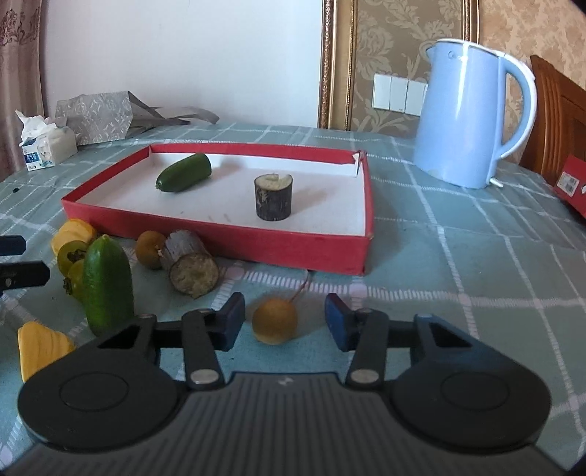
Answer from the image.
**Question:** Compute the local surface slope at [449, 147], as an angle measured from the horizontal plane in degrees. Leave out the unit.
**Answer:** 79

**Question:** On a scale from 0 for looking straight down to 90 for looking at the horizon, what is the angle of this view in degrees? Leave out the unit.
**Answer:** 54

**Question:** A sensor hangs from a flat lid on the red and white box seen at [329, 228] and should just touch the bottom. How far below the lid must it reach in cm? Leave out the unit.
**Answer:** 3.3

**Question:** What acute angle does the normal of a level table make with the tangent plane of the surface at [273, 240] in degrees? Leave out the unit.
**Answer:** 6

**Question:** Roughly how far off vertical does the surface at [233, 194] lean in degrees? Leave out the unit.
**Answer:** 89

